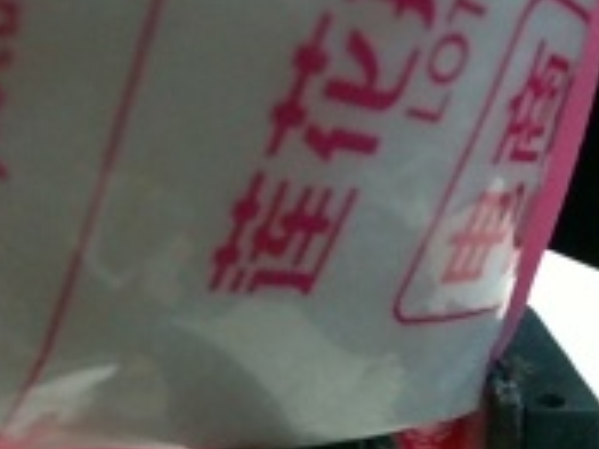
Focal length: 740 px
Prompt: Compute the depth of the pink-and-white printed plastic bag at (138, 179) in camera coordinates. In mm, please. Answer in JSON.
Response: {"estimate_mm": 54}

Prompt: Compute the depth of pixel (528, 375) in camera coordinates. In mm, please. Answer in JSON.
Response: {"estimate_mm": 80}

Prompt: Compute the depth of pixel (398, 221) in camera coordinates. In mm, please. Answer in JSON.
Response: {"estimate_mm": 63}

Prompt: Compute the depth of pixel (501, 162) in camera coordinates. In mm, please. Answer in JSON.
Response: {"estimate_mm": 65}

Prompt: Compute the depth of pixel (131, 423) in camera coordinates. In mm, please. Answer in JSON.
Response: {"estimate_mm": 67}

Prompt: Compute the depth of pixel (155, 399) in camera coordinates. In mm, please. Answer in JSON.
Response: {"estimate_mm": 66}

